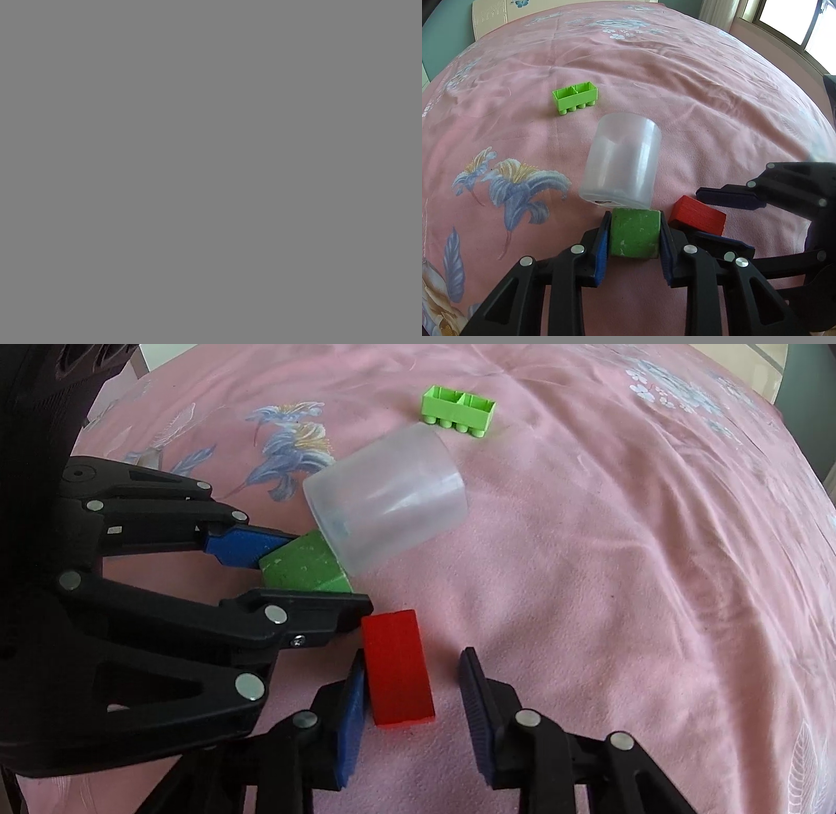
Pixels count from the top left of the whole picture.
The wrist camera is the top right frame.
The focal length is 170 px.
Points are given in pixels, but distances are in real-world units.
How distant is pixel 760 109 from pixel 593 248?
0.29 m

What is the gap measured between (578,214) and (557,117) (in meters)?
0.10

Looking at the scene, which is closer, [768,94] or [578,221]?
[578,221]

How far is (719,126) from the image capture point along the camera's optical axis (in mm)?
175

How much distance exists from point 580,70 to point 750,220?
28.9 cm

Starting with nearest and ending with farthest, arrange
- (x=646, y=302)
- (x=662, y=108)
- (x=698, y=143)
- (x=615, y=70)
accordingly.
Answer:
(x=646, y=302) < (x=698, y=143) < (x=662, y=108) < (x=615, y=70)

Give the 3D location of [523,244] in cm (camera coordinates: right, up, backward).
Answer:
(-7.6, -5.4, -9.8)

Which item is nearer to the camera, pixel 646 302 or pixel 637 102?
pixel 646 302

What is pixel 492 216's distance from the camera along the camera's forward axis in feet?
0.34

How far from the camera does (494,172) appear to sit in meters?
0.12

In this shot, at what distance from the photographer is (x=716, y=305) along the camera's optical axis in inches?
1.54

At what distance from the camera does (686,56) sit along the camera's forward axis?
0.877ft

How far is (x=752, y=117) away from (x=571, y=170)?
0.24 metres

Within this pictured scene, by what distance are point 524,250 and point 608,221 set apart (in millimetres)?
67

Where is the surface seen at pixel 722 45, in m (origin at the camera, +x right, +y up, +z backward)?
(0.303, 0.416, -0.405)

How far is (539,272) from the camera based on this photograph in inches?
2.38

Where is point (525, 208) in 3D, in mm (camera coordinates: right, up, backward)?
(-78, -29, -110)

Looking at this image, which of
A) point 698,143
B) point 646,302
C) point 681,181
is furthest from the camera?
point 698,143

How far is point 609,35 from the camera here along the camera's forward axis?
0.33m

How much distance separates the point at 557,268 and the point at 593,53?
0.32 m

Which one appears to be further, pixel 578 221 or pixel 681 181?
pixel 681 181

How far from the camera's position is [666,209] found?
123 mm

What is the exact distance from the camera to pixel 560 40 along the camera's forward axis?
31.0cm
